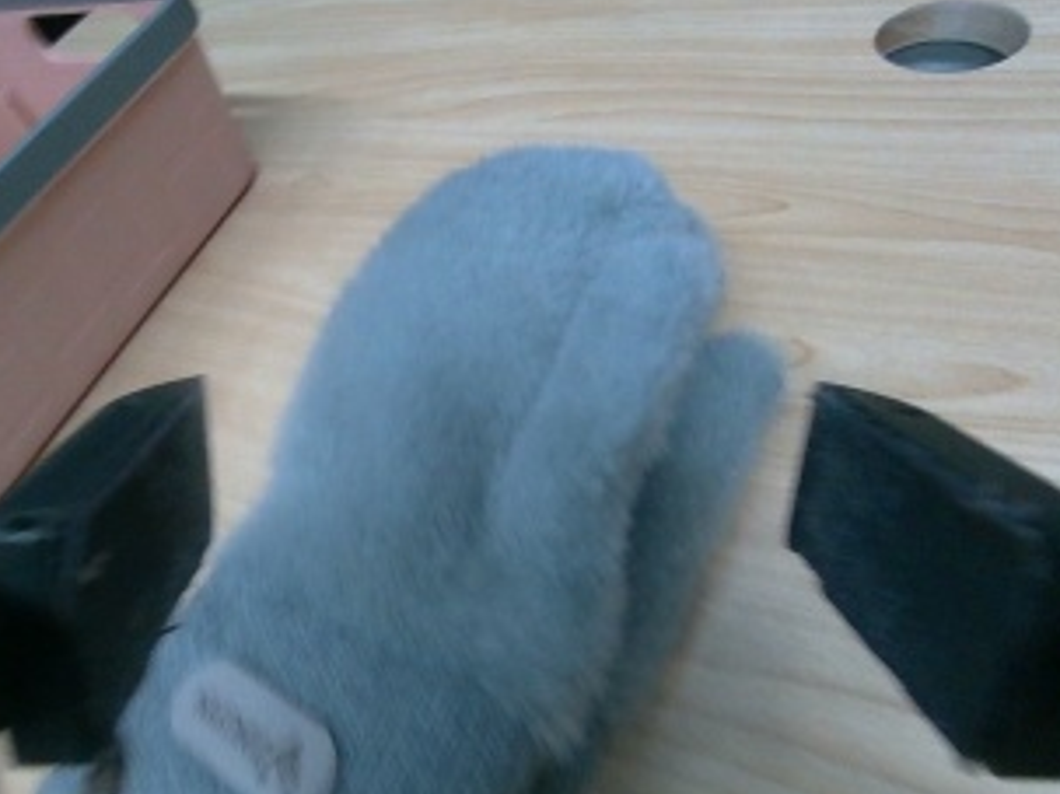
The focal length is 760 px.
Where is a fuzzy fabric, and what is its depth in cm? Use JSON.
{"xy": [446, 592], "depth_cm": 14.6}
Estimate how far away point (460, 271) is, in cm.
19.0
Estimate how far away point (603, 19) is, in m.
0.368
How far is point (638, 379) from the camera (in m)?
0.157
